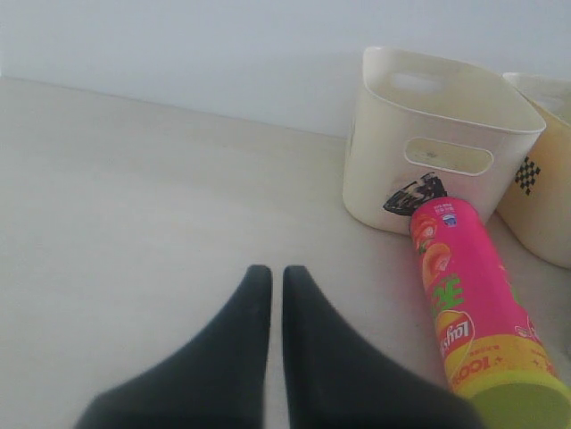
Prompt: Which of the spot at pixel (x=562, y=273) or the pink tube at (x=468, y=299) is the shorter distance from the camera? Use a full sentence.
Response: In this photo, of the spot at pixel (x=562, y=273) and the pink tube at (x=468, y=299), the one closer to the camera is the pink tube at (x=468, y=299).

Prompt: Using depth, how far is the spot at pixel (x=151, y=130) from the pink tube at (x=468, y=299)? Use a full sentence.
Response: The actual distance between the spot at pixel (x=151, y=130) and the pink tube at (x=468, y=299) is close to 0.444 m.

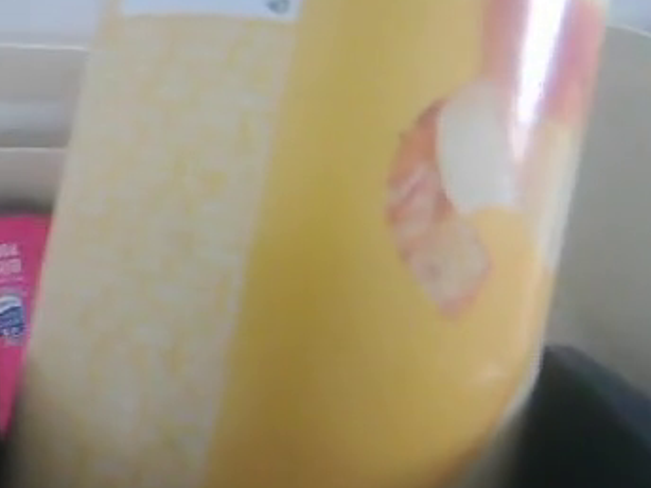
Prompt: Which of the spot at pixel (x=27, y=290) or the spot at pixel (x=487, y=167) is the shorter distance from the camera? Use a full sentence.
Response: In this photo, of the spot at pixel (x=27, y=290) and the spot at pixel (x=487, y=167), the one closer to the camera is the spot at pixel (x=487, y=167).

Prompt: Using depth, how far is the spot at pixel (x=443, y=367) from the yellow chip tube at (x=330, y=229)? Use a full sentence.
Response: The actual distance between the spot at pixel (x=443, y=367) and the yellow chip tube at (x=330, y=229) is close to 0.018 m.

